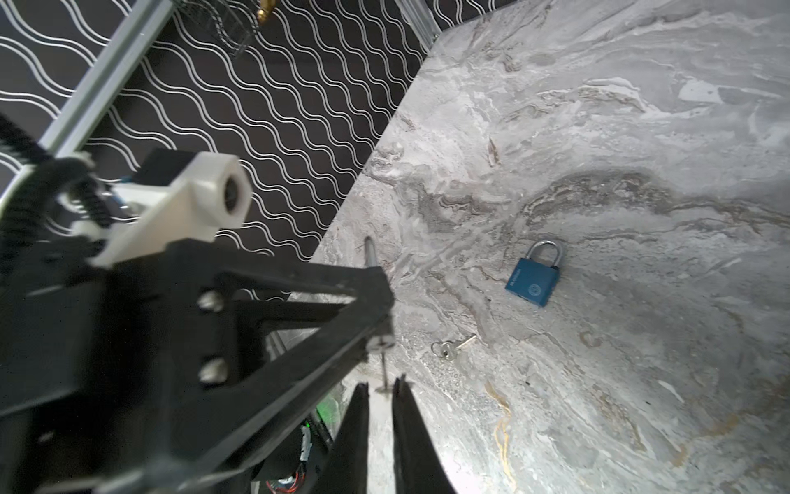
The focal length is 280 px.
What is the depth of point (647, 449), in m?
0.18
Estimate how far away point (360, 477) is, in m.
0.06
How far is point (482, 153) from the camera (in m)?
0.39
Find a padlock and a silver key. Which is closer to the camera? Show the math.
Padlock: pixel (533, 278), depth ≈ 26.1 cm
Silver key: pixel (448, 347), depth ≈ 30.0 cm
Comparison: 26.1 < 30.0
Answer: padlock
